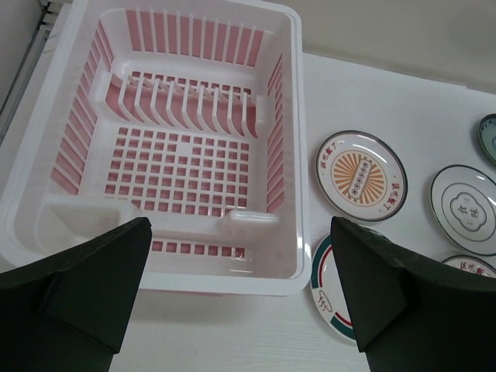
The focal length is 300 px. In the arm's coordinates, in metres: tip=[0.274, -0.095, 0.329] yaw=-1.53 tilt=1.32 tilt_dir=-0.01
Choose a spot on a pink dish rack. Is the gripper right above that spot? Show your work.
Pink dish rack: pixel (167, 119)
Where the gripper would land: (210, 275)
Error right in the picture ≈ -0.074 m
Error up in the picture ≈ 0.260 m
Picture right, in the arm's axes = (cos(yaw), sin(yaw)) = (cos(-1.53), sin(-1.53)) = (0.041, -0.999)
Picture up, in the arm's axes = (-sin(yaw), cos(yaw)) = (0.999, 0.041)
Move = error right × picture right + error up × picture up = -0.074 × (0.041, -0.999) + 0.260 × (0.999, 0.041) = (0.257, 0.085) m
Target = tip + move = (0.274, -0.095) + (0.257, 0.085) = (0.531, -0.010) m
Distance to move = √(0.257² + 0.085²) = 0.271 m
Lined up (within 0.02 m)? 0.271 ≥ 0.02, so no
